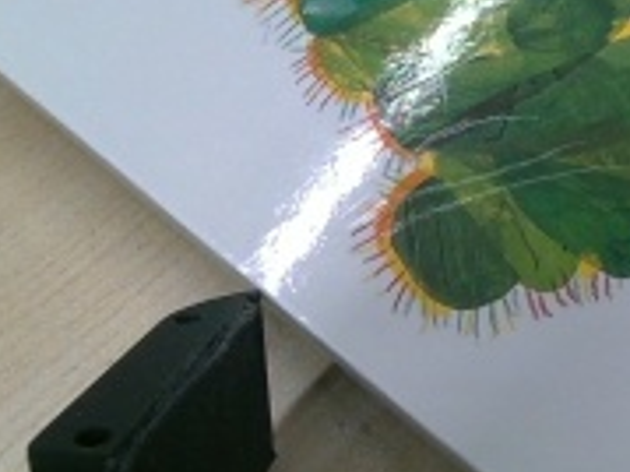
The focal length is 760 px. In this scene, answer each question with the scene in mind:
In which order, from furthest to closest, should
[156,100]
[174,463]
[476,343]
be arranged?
[156,100] → [476,343] → [174,463]

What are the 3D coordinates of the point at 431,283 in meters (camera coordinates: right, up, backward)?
(0.015, -0.006, -0.097)

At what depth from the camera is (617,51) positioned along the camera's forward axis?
8.9 centimetres

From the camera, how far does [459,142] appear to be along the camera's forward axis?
9.9 cm

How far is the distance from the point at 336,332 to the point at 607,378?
3.4 cm

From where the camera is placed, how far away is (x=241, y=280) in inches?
4.29

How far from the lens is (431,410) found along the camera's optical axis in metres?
0.09

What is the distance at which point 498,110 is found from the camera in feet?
0.30

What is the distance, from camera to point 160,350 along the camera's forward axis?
7.8 cm

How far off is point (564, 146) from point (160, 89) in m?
0.06

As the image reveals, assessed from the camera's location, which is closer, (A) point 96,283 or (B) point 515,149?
(B) point 515,149

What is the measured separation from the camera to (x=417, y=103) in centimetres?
10.6

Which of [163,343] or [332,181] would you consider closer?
[163,343]

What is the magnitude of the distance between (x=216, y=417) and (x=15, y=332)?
57 millimetres

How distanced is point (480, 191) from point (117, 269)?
61 millimetres

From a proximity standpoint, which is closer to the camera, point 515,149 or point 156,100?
point 515,149

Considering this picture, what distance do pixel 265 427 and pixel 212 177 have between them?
3.7 centimetres

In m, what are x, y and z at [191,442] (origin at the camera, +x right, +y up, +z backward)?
(-0.011, -0.019, -0.073)

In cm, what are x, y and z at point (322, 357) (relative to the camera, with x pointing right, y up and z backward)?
(0.1, -1.8, -11.2)

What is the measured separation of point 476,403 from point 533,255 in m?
0.02

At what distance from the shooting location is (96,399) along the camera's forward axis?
0.231ft

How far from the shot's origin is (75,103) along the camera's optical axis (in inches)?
4.87

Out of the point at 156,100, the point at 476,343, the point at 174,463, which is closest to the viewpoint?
the point at 174,463
